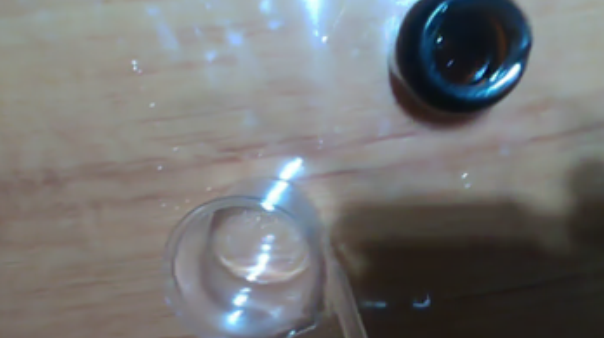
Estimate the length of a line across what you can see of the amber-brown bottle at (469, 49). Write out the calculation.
Actual size ≈ 5.2 cm
Edges: (400, 32), (526, 63)
Apparent size = sqrt((526 - 400)^2 + (63 - 32)^2) = 130 px
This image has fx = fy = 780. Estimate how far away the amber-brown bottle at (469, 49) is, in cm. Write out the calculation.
Distance from the camera = focal length * actual size / apparent size = 780 * 5.2 / 130 = 31.2 cm
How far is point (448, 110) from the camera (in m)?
0.333
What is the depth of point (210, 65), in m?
0.416
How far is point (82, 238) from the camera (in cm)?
44.4
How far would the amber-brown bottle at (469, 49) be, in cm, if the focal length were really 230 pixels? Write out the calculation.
Distance from the camera = focal length * actual size / apparent size = 230 * 5.2 / 130 = 9.2 cm
